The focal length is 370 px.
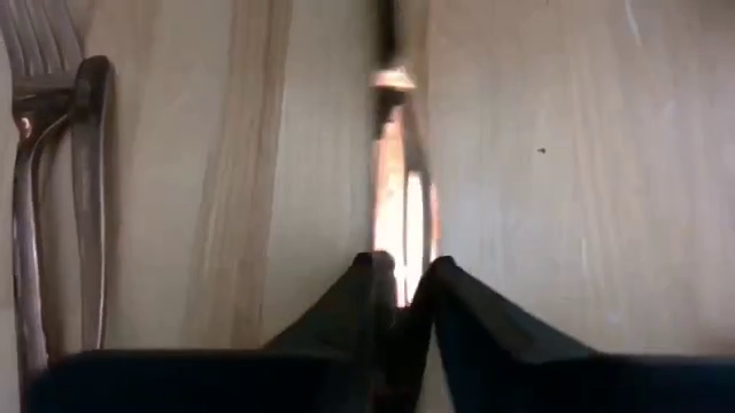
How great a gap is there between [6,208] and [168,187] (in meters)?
0.039

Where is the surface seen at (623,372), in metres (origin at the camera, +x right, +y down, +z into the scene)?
(0.025, 0.016, 0.036)

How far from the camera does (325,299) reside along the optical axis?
0.255ft

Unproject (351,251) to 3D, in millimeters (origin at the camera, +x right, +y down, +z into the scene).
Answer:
(-5, 13, 109)

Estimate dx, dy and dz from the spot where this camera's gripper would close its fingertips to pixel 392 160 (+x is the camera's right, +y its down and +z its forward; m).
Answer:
(-0.003, -0.033, 0.004)

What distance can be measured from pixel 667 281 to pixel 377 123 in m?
0.095

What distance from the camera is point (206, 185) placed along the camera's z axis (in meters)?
0.113

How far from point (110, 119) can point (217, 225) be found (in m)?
0.042

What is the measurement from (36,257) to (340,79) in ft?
0.314

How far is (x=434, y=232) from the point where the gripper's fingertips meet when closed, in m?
0.015

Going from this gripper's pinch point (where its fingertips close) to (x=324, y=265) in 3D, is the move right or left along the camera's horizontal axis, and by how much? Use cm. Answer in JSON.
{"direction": "left", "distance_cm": 2.3}

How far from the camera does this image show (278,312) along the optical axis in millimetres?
105

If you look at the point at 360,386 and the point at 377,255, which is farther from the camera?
the point at 377,255

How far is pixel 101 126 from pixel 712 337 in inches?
7.02

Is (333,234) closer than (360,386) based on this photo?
No

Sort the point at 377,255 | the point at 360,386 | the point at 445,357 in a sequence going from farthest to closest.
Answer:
the point at 377,255
the point at 445,357
the point at 360,386

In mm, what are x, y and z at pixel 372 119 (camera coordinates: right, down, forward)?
(1, -28, 115)

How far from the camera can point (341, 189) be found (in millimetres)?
112

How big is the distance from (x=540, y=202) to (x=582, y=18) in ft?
0.198

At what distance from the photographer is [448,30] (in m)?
0.119

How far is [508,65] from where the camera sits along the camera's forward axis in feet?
0.382

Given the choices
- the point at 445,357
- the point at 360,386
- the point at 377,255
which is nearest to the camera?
the point at 360,386

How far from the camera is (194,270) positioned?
0.357 ft

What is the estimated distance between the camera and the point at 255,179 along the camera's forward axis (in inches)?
4.44

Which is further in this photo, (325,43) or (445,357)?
(325,43)

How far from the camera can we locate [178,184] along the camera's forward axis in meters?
0.112

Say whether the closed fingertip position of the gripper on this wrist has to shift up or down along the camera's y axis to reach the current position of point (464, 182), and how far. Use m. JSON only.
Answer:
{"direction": "up", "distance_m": 0.026}
